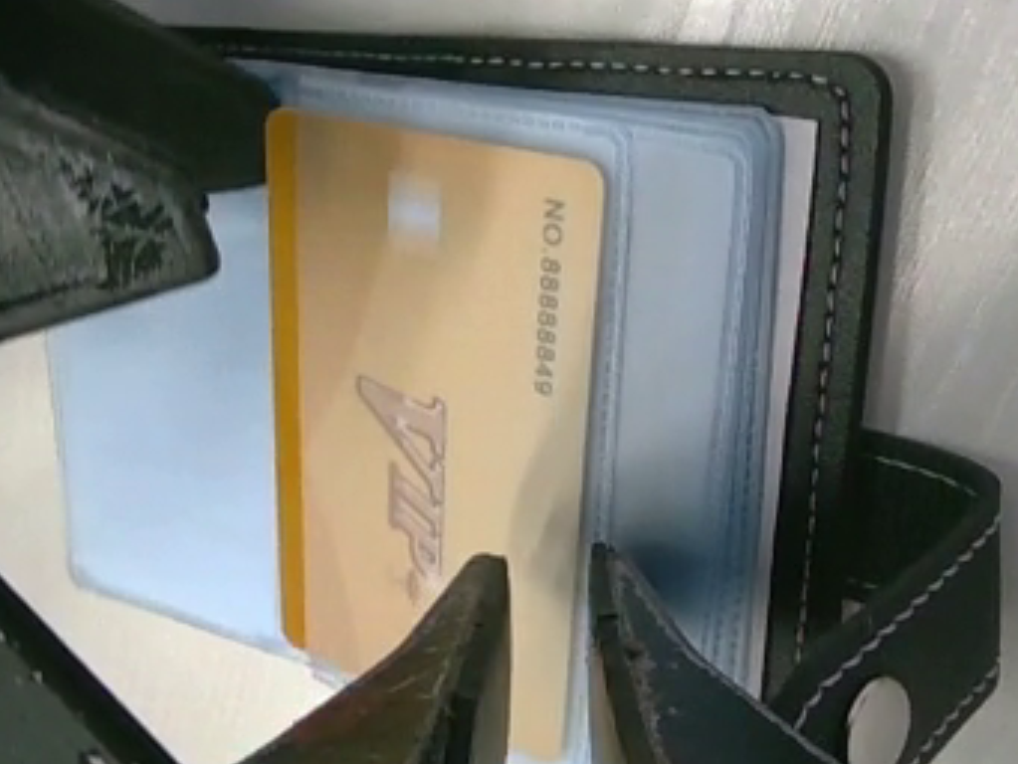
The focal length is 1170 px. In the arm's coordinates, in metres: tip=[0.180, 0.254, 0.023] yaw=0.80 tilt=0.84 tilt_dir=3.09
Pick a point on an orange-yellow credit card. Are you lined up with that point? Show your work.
Orange-yellow credit card: at (437, 258)
Where the gripper would land if lowered vertically: (571, 565)
Error right in the picture ≈ -0.021 m
Error up in the picture ≈ 0.038 m
Picture right, in the arm's axes = (cos(yaw), sin(yaw)) = (cos(0.80), sin(0.80)) = (0.697, 0.717)
Picture up, in the arm's axes = (-sin(yaw), cos(yaw)) = (-0.717, 0.697)
Move = error right × picture right + error up × picture up = -0.021 × (0.697, 0.717) + 0.038 × (-0.717, 0.697) = (-0.042, 0.011) m
Goal = tip + move = (0.180, 0.254) + (-0.042, 0.011) = (0.138, 0.265) m
Length of the move = √((-0.042)² + 0.011²) = 0.043 m
Lined up (within 0.02 m)? 0.043 ≥ 0.02, so no
